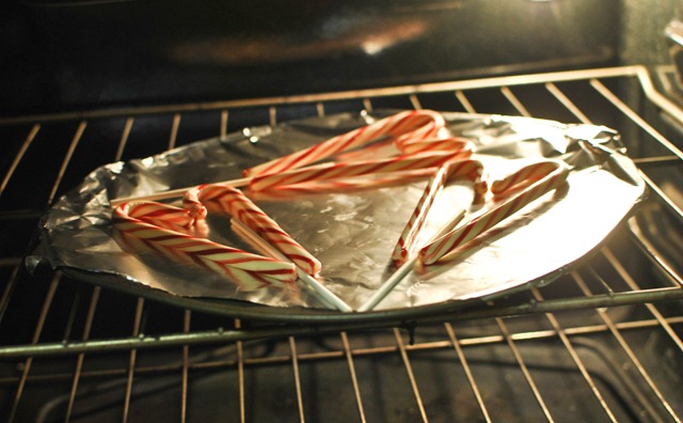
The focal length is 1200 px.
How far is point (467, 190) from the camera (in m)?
0.65
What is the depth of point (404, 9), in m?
0.76
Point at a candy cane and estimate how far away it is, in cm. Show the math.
Location: (355, 169)
Edges: (249, 186), (471, 154)
Size in pixels = √((471 - 249)² + (186 - 154)²) = 224 px
Real size ≈ 12.4 cm
Depth = focal length × real size / size in pixels = 1200 × 12.4 / 224 = 66.4 cm
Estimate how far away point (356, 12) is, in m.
0.76
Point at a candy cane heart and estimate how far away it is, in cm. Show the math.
Location: (360, 138)
Edges: (244, 172), (441, 116)
Size in pixels = √((441 - 244)² + (172 - 116)²) = 205 px
Real size ≈ 11.9 cm
Depth = focal length × real size / size in pixels = 1200 × 11.9 / 205 = 69.7 cm
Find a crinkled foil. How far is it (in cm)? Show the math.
Location: (362, 214)
Edges: (42, 231), (644, 192)
Size in pixels = √((644 - 42)² + (231 - 192)²) = 603 px
Real size ≈ 30.9 cm
Depth = focal length × real size / size in pixels = 1200 × 30.9 / 603 = 61.5 cm
